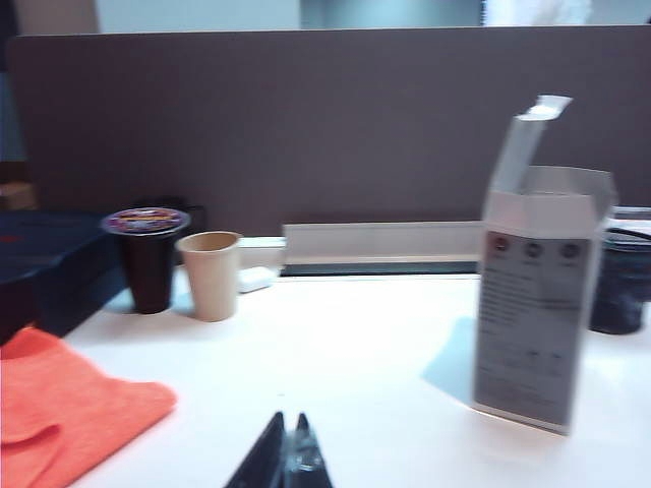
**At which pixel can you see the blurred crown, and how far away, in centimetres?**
I can't spot any blurred crown.

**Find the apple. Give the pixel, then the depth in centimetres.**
I'd need a view that shows the apple, and this one doesn't.

